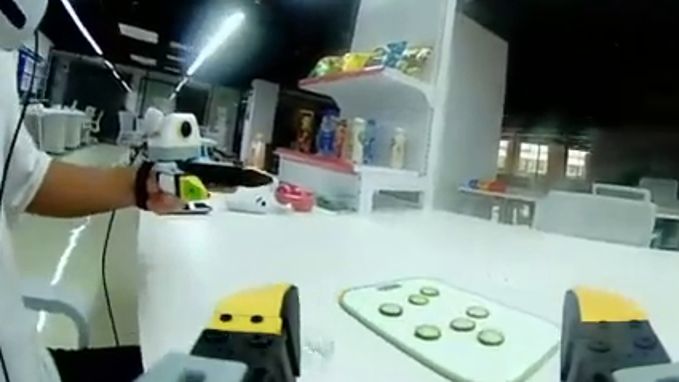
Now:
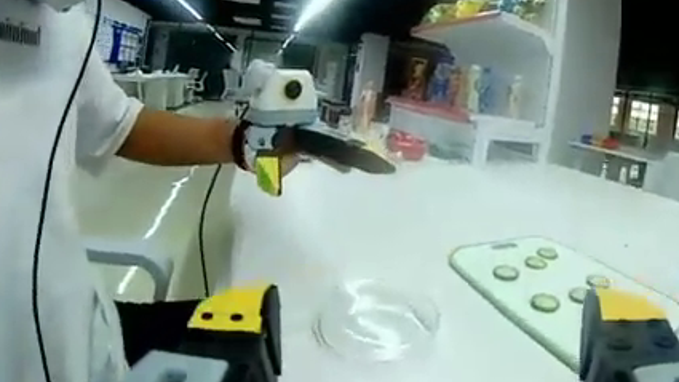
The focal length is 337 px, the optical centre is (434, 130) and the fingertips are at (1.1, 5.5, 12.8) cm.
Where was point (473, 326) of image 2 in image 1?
[365, 356]
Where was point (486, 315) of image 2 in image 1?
[376, 346]
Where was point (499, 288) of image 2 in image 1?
[385, 322]
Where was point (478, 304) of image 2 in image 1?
[367, 336]
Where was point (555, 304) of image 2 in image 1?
[437, 333]
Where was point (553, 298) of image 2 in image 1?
[435, 327]
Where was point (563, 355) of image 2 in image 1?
[448, 374]
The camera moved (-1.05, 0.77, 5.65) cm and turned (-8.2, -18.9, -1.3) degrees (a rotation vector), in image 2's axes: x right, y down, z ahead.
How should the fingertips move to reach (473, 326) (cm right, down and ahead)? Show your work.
Match in image 1: (365, 356)
Lens distortion: too large to triangulate
Depth ≈ 27.7 cm
Right of the camera ≈ 3.7 cm
Down from the camera ≈ 18.5 cm
Offset = (right, down, depth) - fingertips = (3.7, 18.5, 27.7) - (1.1, 5.5, 12.8) = (2.6, 13.0, 14.9) cm
Between the fingers? no
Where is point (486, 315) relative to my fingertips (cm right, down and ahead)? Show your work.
Match in image 1: (376, 346)
Lens distortion: too large to triangulate
Depth ≈ 29.7 cm
Right of the camera ≈ 5.2 cm
Down from the camera ≈ 18.5 cm
Offset = (right, down, depth) - fingertips = (5.2, 18.5, 29.7) - (1.1, 5.5, 12.8) = (4.1, 13.0, 16.9) cm
Between the fingers? no
